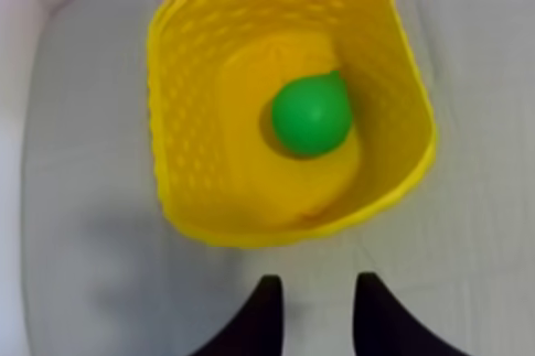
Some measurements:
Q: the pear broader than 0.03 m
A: yes
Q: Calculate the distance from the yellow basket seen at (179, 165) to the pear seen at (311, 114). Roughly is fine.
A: 0.11 m
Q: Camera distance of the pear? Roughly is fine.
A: 0.34 m
